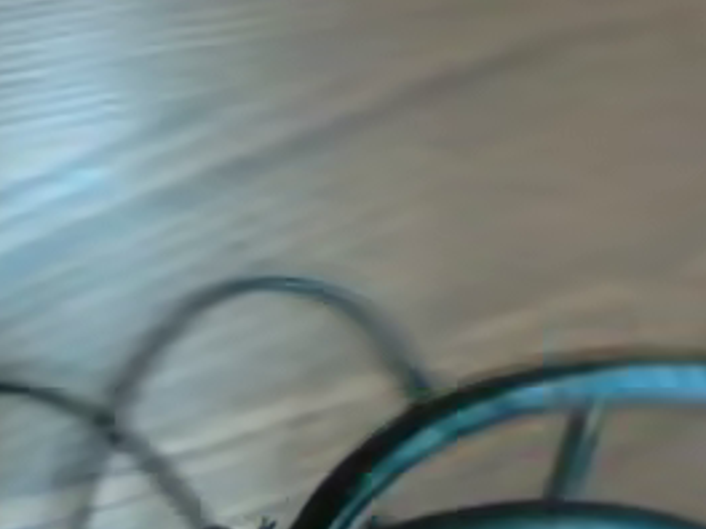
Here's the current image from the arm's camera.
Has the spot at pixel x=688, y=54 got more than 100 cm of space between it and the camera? no
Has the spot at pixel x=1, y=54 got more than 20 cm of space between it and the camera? yes
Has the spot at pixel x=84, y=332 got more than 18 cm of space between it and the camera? yes
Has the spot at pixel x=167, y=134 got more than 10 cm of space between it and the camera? yes
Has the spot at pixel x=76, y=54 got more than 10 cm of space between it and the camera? yes
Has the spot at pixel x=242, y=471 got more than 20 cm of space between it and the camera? yes
